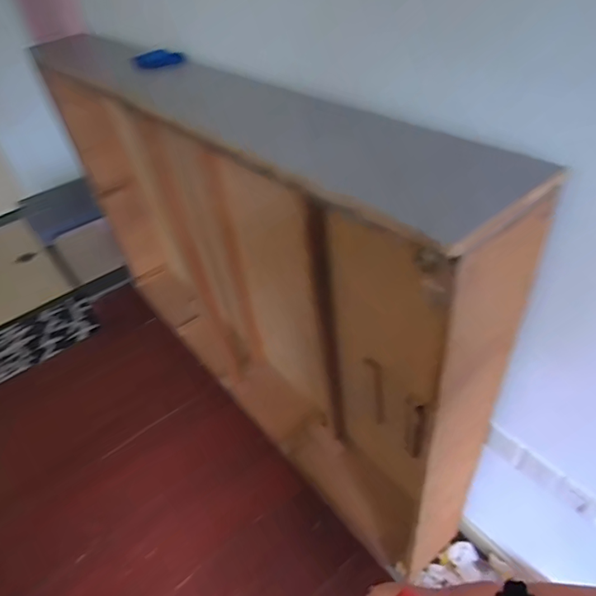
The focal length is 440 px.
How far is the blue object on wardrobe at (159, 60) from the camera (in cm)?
129.1
